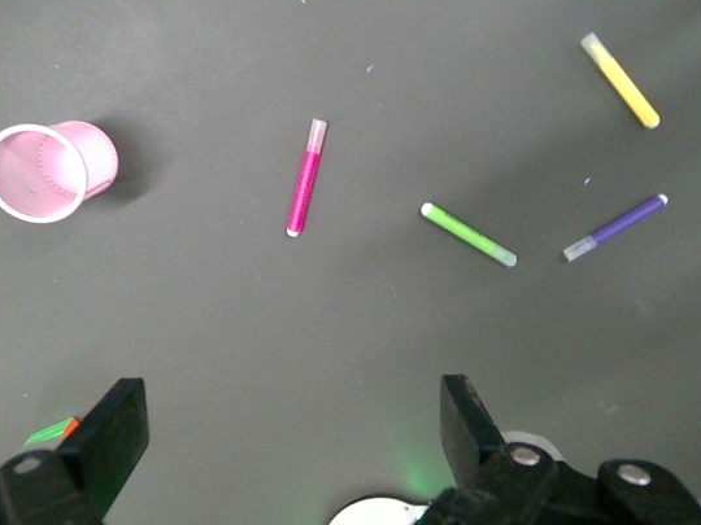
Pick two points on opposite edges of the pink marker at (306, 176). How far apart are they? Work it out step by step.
Actual size ~ 13.5 cm
Opposite edges: (292, 237), (320, 119)
Size in the image = sqrt((320 - 292)**2 + (237 - 119)**2) = 121 px
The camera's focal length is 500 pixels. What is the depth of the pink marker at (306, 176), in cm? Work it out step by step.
Distance from the camera = focal length * actual size / size in the image = 500 * 13.5 / 121 = 55.8 cm
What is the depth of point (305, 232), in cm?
58.2
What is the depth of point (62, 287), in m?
0.58
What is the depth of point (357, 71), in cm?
54.1
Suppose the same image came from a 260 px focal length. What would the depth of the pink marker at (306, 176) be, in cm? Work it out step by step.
Distance from the camera = focal length * actual size / size in the image = 260 * 13.5 / 121 = 29.0 cm
